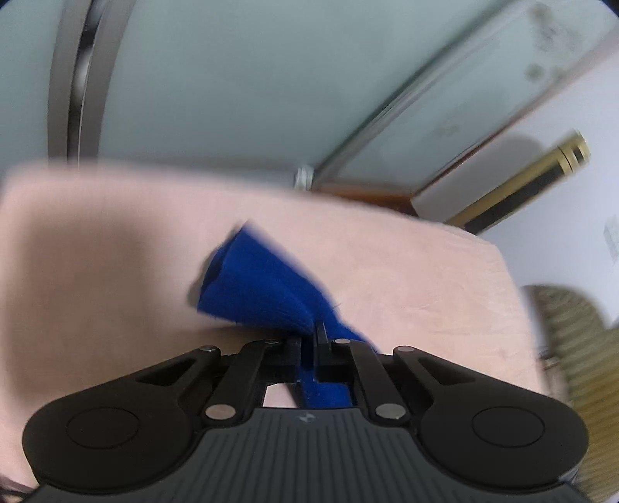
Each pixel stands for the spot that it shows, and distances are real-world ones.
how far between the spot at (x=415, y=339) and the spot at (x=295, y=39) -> 19.5 in
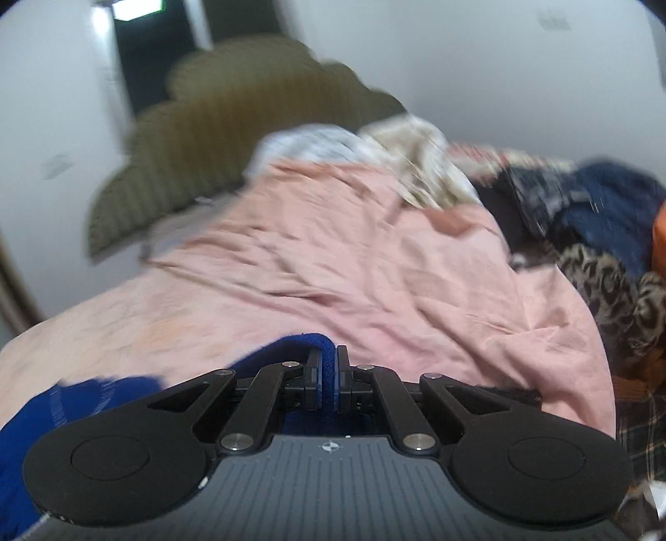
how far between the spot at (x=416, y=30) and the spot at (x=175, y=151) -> 62.7 in
